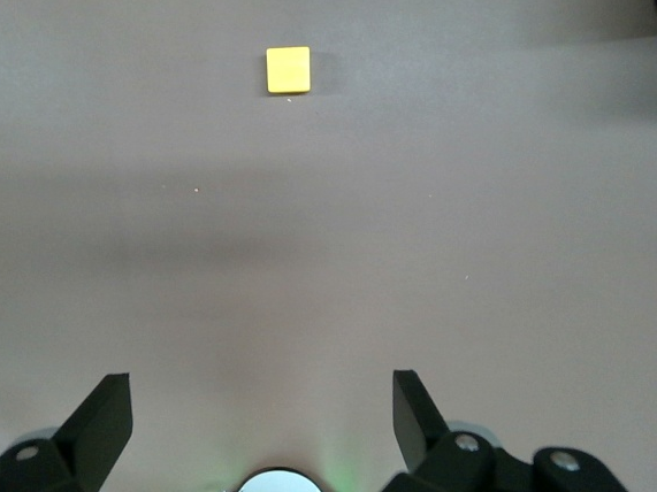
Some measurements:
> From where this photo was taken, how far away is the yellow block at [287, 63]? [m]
0.520 m or so.
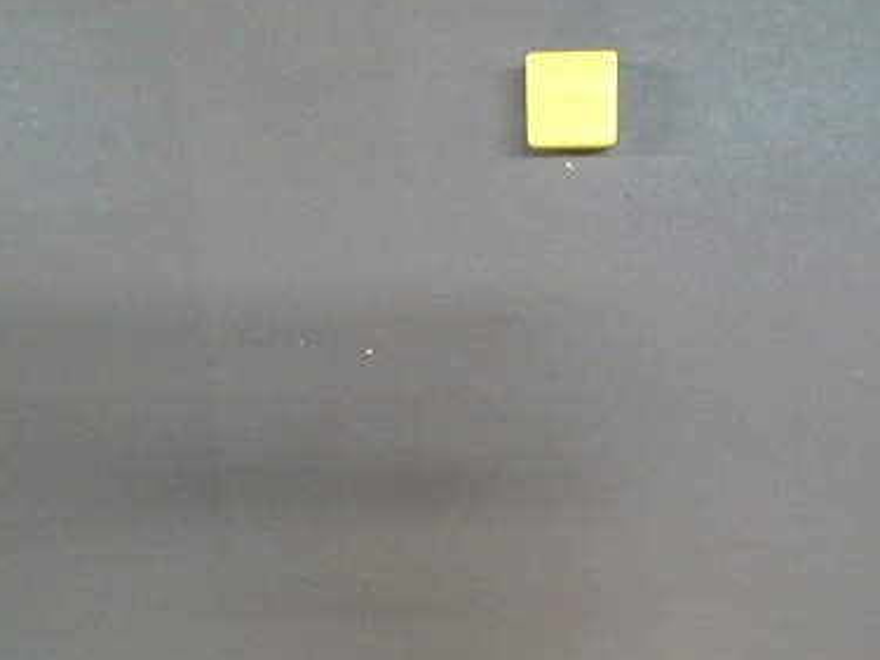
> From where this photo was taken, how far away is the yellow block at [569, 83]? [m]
0.497 m or so.
